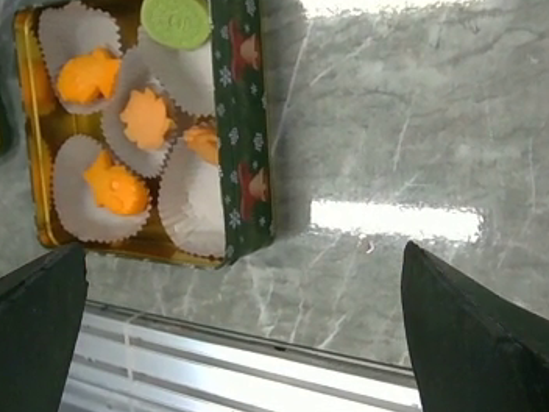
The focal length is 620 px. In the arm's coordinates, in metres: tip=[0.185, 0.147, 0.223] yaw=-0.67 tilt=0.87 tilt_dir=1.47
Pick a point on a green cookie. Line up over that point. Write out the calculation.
Green cookie: pixel (175, 17)
Where the gripper would land: (470, 160)
Error right in the image ≈ -0.175 m
Error up in the image ≈ 0.079 m
Image right, in the arm's axes = (cos(yaw), sin(yaw)) = (cos(-0.67), sin(-0.67)) = (0.784, -0.621)
Image up, in the arm's axes = (-sin(yaw), cos(yaw)) = (0.621, 0.784)
Move = error right × image right + error up × image up = -0.175 × (0.784, -0.621) + 0.079 × (0.621, 0.784) = (-0.088, 0.171) m
Target = tip + move = (0.185, 0.147) + (-0.088, 0.171) = (0.097, 0.318) m
Length of the move = √((-0.088)² + 0.171²) = 0.192 m
Lined up to begin with (within 0.02 m)? 0.192 ≥ 0.02, so no
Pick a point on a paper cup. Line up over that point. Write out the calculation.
Paper cup: pixel (88, 220)
Where the gripper would land: (470, 160)
Error right in the image ≈ -0.264 m
Error up in the image ≈ -0.061 m
Image right, in the arm's axes = (cos(yaw), sin(yaw)) = (cos(-0.67), sin(-0.67)) = (0.784, -0.621)
Image up, in the arm's axes = (-sin(yaw), cos(yaw)) = (0.621, 0.784)
Move = error right × image right + error up × image up = -0.264 × (0.784, -0.621) + (-0.061) × (0.621, 0.784) = (-0.245, 0.116) m
Target = tip + move = (0.185, 0.147) + (-0.245, 0.116) = (-0.060, 0.263) m
Length of the move = √((-0.245)² + 0.116²) = 0.271 m
Lined up to begin with (within 0.02 m)? 0.271 ≥ 0.02, so no
